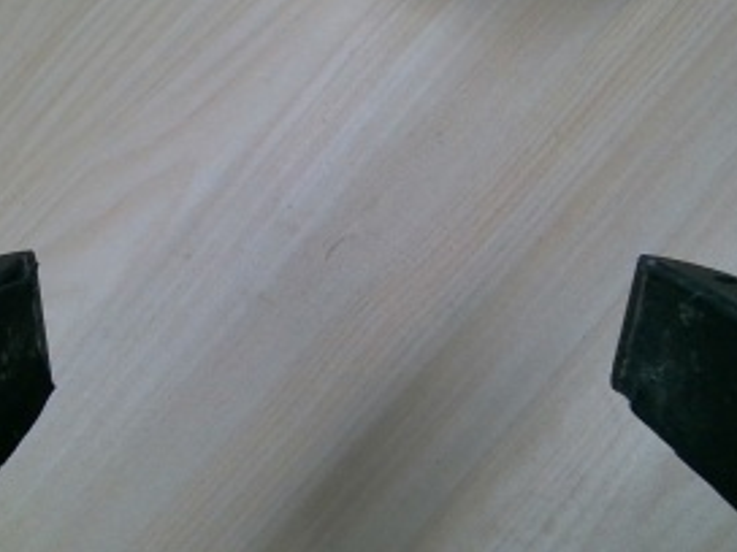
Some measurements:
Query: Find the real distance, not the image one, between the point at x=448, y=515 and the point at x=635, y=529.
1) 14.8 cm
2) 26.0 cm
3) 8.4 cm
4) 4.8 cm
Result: 4)
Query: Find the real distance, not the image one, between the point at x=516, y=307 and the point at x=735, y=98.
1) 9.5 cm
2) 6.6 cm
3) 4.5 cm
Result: 1)
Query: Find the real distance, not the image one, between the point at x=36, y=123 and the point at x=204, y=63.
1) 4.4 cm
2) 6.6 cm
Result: 2)
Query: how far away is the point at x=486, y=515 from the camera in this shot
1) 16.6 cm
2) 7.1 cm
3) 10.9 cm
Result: 1)
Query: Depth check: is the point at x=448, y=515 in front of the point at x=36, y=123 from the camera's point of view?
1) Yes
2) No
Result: 1)
